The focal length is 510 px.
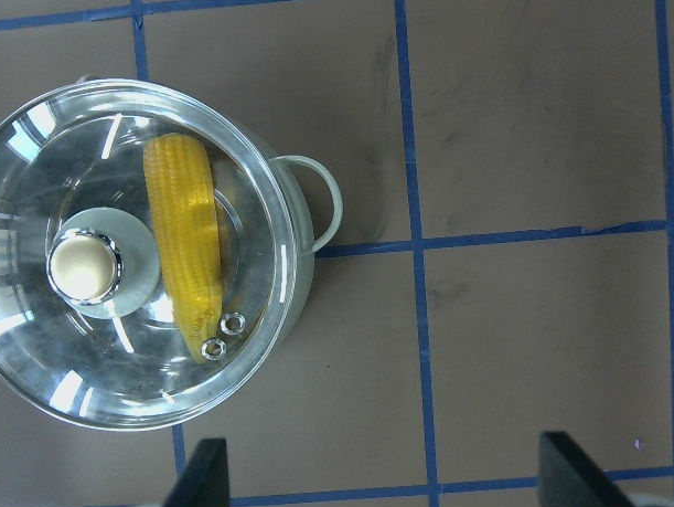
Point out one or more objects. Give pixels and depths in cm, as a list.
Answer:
- lid (63, 368): 38.0 cm
- corn (185, 240): 39.1 cm

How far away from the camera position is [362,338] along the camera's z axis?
0.487 meters

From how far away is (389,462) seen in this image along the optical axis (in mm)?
494

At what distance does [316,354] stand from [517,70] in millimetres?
324

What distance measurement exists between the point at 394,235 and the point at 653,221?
0.241 meters

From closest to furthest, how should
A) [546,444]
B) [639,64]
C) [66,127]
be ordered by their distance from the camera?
1. [546,444]
2. [66,127]
3. [639,64]

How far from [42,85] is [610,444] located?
640mm

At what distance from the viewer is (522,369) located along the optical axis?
0.483 m

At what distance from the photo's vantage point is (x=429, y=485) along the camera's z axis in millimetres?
495

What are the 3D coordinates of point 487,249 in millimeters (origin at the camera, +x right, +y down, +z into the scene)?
(141, -4, 476)

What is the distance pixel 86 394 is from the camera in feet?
1.231

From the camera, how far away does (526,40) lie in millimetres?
462

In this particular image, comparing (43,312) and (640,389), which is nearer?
(43,312)

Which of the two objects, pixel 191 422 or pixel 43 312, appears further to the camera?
pixel 191 422

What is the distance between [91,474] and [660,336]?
568 millimetres

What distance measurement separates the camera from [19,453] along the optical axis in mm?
509

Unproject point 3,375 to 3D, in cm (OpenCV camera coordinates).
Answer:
(-23.6, 8.6, 36.4)

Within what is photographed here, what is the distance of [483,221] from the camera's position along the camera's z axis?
0.475 metres
